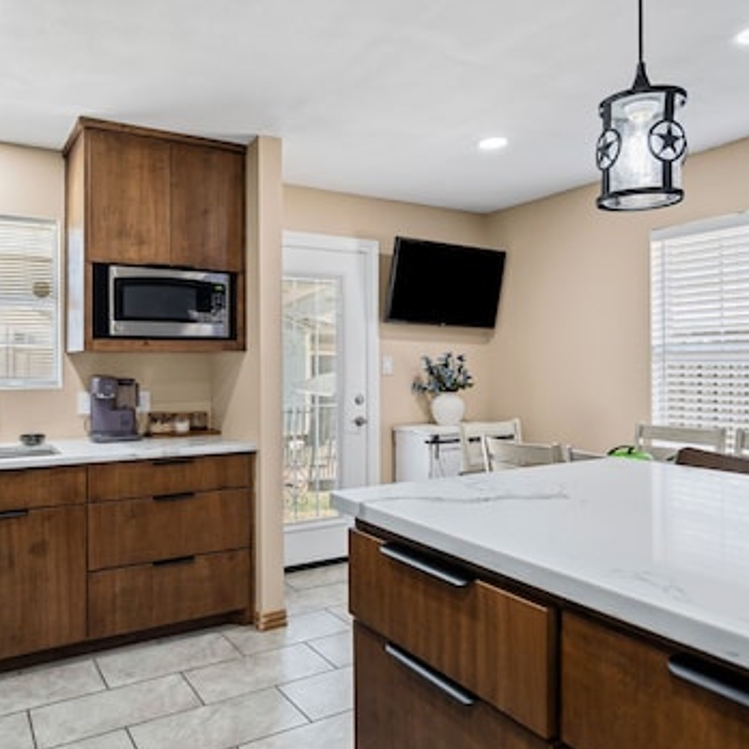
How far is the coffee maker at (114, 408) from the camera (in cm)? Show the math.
Edges: (114, 376), (114, 441)
Physical span ≈ 33.4 cm
Apparent span = 441 - 376 = 65 px
Focal length ≈ 640 px
Depth = focal length × physical span / apparent span = 640 × 33.4 / 65 = 328.9 cm
